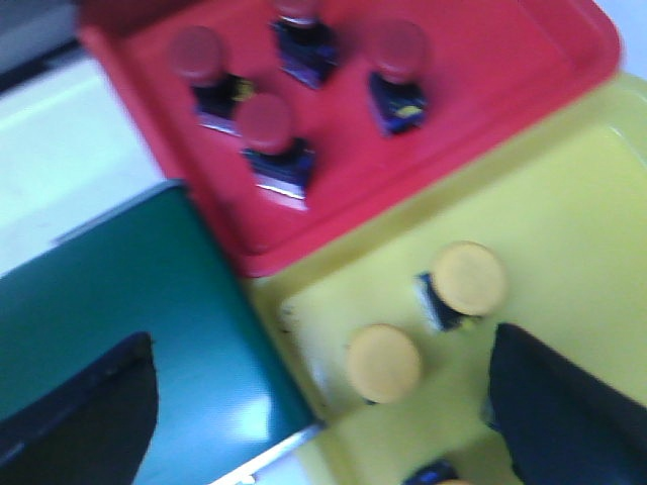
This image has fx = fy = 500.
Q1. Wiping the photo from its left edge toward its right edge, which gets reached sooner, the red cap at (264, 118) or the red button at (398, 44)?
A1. The red cap.

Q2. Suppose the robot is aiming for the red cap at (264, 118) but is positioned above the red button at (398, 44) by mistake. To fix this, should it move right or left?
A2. Left.

